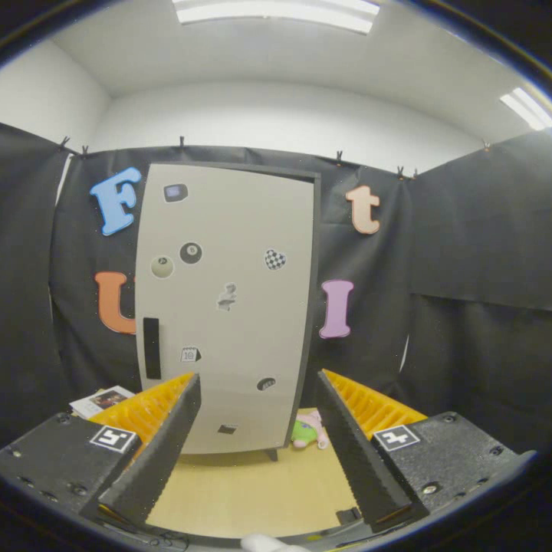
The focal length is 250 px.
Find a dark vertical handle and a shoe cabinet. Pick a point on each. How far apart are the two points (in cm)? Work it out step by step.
Dark vertical handle: pixel (151, 347), depth ≈ 48.3 cm
Shoe cabinet: pixel (301, 306), depth ≈ 53.4 cm
Offset in the image plane ≈ 33.3 cm
Depth offset = 53.4 − 48.3 = 5.1 cm
Distance = √(offset in the image plane² + depth offset²) = √(33.3² + 5.1²) = 33.7 cm
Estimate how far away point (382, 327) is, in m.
1.138
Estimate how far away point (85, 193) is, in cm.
98.4
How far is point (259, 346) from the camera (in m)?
0.530
